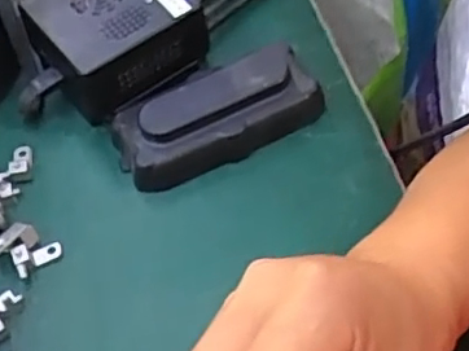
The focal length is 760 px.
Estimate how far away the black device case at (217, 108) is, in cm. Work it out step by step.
Opposite edges: (122, 167), (310, 75)
True size ≈ 11.2 cm
Size in pixels = √((310 − 122)² + (167 − 75)²) = 209 px
Distance = focal length × true size ÷ size in pixels = 760 × 11.2 ÷ 209 = 40.7 cm
